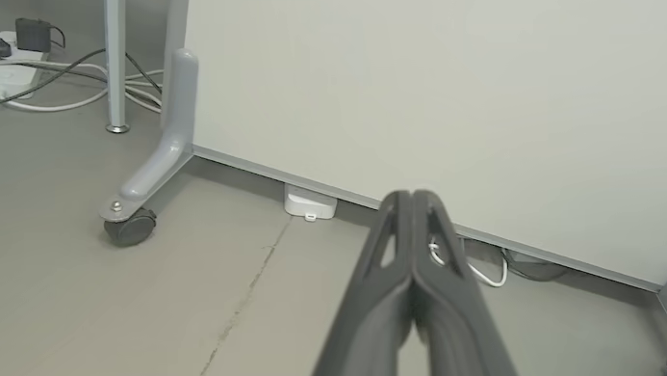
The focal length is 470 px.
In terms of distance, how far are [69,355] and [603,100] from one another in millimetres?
804

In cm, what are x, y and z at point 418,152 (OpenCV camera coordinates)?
(14.5, -6.0, 79.3)

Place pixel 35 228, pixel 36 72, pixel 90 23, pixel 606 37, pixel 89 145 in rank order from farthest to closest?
pixel 90 23 → pixel 36 72 → pixel 89 145 → pixel 35 228 → pixel 606 37

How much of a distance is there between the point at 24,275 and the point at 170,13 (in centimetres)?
41.8

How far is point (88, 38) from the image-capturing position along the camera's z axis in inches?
54.10

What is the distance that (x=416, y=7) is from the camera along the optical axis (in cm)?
66.4

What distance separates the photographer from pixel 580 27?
620mm

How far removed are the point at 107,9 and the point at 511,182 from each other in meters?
0.775

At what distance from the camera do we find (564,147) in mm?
726

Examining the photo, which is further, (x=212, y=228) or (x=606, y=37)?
(x=212, y=228)

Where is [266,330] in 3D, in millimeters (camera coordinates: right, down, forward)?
(-91, 200, 703)

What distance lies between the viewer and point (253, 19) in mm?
735

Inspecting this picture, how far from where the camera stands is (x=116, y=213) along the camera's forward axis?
0.747 meters

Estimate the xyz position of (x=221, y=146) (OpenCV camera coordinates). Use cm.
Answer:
(-19.0, -7.5, 87.7)

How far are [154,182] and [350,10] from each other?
0.406 metres

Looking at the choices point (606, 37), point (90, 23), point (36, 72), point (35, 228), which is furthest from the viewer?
point (90, 23)

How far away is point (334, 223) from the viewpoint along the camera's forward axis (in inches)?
36.20

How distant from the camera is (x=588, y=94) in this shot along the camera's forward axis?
2.192 ft

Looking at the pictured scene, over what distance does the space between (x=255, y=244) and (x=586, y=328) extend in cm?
62.0

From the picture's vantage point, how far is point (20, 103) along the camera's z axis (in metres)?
1.017

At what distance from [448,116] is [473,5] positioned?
0.178m

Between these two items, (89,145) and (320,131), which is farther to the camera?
(89,145)
